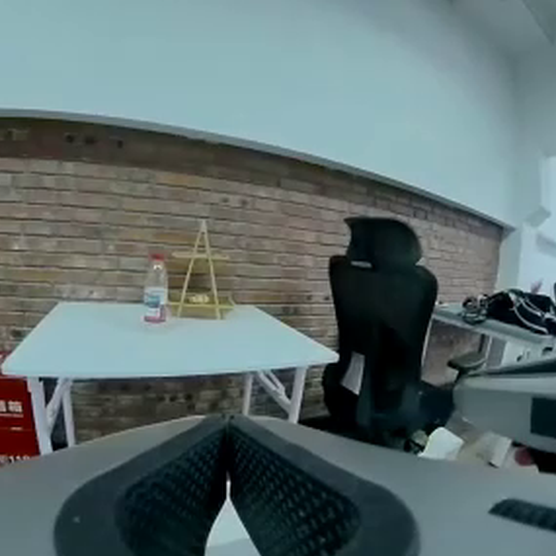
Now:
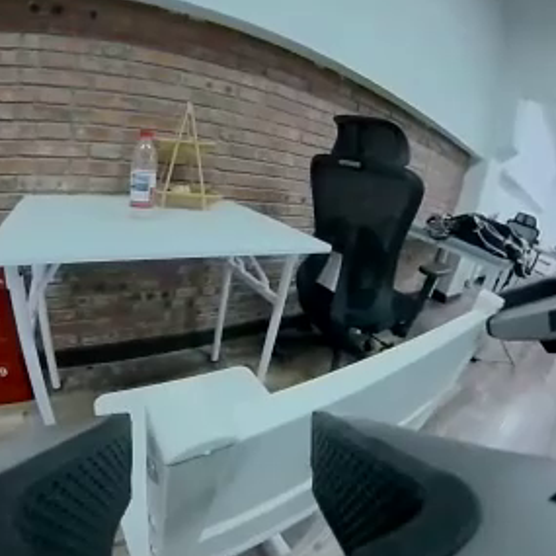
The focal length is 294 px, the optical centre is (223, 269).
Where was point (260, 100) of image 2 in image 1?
[275, 208]
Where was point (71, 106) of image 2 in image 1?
[102, 225]
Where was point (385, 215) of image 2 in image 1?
[402, 311]
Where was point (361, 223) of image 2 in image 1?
[381, 320]
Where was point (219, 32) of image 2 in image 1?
[232, 151]
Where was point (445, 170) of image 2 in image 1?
[478, 247]
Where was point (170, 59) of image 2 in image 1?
[189, 180]
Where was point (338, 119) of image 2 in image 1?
[349, 221]
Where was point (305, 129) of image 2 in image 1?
[321, 231]
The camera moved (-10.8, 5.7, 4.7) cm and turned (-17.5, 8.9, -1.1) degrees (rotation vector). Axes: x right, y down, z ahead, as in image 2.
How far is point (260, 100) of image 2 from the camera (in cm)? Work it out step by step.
Same point in image 1: (275, 208)
Lens distortion: too large to triangulate
Depth ≈ 112.3 cm
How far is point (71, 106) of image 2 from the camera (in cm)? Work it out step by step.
Same point in image 1: (102, 225)
Lens distortion: too large to triangulate
Depth ≈ 83.4 cm
